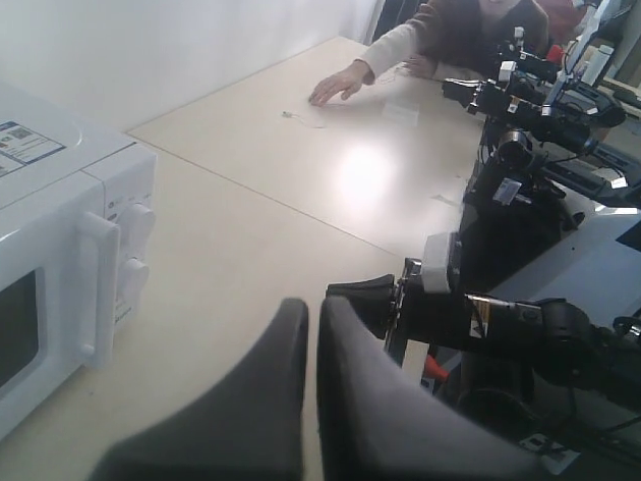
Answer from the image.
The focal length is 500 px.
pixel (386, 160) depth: 1246 mm
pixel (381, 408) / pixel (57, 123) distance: 512 mm
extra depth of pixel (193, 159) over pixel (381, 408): 939 mm
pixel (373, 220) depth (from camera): 1009 mm
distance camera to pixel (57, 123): 487 mm
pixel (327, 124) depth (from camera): 1319 mm
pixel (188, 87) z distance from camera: 1159 mm
